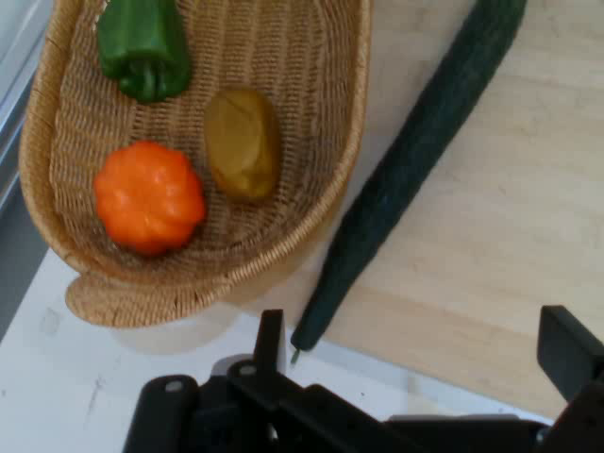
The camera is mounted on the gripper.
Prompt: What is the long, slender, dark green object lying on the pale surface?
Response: A cucumber

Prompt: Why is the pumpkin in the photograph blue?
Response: The pumpkin is not blue; it is orange.

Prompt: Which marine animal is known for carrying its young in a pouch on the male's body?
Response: The seahorse

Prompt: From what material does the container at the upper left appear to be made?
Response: It appears to be made of woven wicker or a similar fibre.

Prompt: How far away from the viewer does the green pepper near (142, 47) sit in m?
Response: 0.447 m

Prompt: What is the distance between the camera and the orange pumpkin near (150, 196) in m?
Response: 0.413 m

